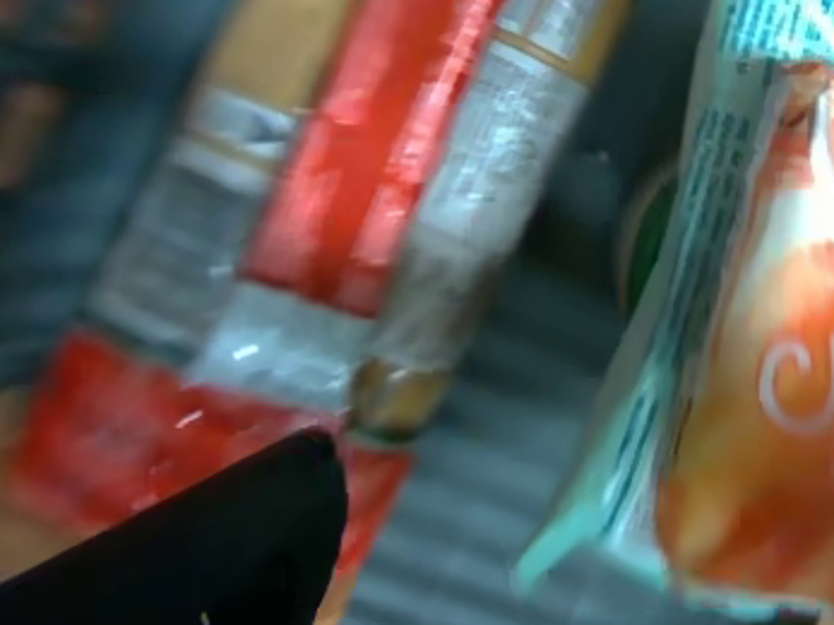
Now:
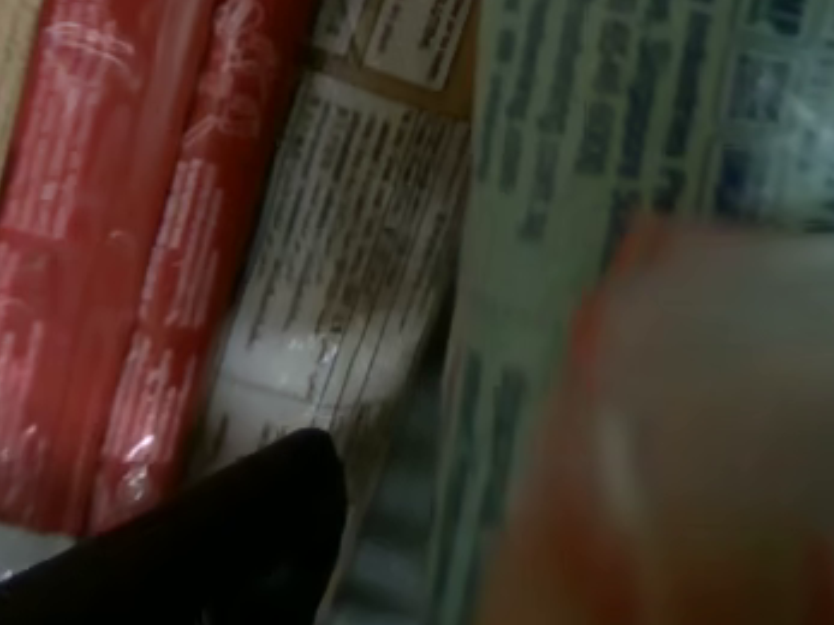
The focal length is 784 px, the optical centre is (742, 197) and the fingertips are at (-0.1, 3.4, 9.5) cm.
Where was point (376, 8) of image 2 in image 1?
[539, 8]
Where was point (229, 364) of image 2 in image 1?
[422, 216]
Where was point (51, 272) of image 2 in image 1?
[346, 141]
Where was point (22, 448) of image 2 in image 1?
[316, 246]
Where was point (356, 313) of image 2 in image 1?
[501, 192]
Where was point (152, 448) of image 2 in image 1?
[384, 255]
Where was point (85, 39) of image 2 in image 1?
[384, 6]
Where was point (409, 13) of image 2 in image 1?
[556, 13]
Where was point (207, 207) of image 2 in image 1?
[436, 112]
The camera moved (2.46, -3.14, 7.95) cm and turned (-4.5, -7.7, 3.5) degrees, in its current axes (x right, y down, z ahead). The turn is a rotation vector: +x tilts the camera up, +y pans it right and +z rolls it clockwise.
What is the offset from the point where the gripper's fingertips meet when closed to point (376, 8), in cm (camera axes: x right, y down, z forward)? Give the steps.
Match in image 1: (539, 8)
Lens distortion: small
With the camera's turn undone = (539, 8) rotated by (4.5, 7.7, -3.5) degrees = (632, -43)
Parallax in x = 632 − 376 = 256 px
Pixels from centre = 632 − 742 = -110 px
Depth = (focal length × move right − pixels from centre × move ahead) ÷ parallax = (784 × 2.46 − (-110) × 7.95) ÷ 256 = (1928.64 − (-874.5)) ÷ 256 = 2803.14 ÷ 256 = 10.9 cm
Right of the camera = (x − centre x) × depth ÷ focal length = (376 − 742) × 10.9 ÷ 784 = -5.1 cm
Down from the camera = (y − centre y) × depth ÷ focal length = (8 − 197) × 10.9 ÷ 784 = -2.6 cm
From the fingertips = (right, down, depth) − fingertips = (-5.1, -2.6, 10.9) − (-0.1, 3.4, 9.5) = (-5.0, -6.0, 1.4) cm
Between the fingers? no
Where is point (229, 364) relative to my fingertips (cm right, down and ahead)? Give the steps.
Match in image 1: (422, 216)
Lens distortion: small
With the camera's turn undone = (422, 216) rotated by (4.5, 7.7, -3.5) degrees = (539, 170)
Parallax in x = 539 − 229 = 310 px
Pixels from centre = 539 − 742 = -203 px
Depth = (focal length × move right − pixels from centre × move ahead) ÷ parallax = (784 × 2.46 − (-203) × 7.95) ÷ 310 = (1928.64 − (-1613.85)) ÷ 310 = 3542.49 ÷ 310 = 11.4 cm
Right of the camera ≈ -7.6 cm
Down from the camera ≈ 2.5 cm
From the fingertips = (right, down, depth) − fingertips = (-7.6, 2.5, 11.4) − (-0.1, 3.4, 9.5) = (-7.5, -0.9, 1.9) cm
Between the fingers? no
